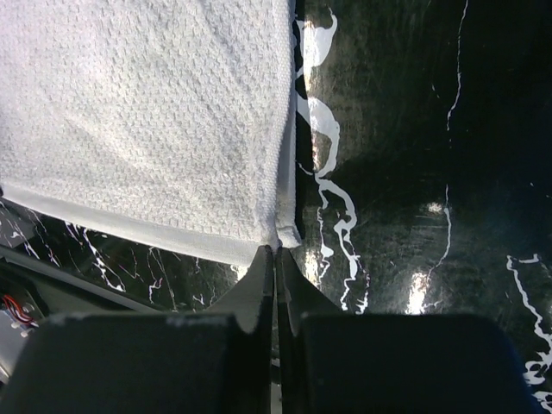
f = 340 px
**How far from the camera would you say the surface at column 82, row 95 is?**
I'd estimate 18.2 centimetres.

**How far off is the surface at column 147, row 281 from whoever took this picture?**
27.6 centimetres, roughly.

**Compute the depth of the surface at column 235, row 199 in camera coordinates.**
16.5 centimetres.

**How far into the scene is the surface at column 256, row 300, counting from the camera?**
Depth: 8.7 centimetres.

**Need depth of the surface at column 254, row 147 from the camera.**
15.1 centimetres or so.

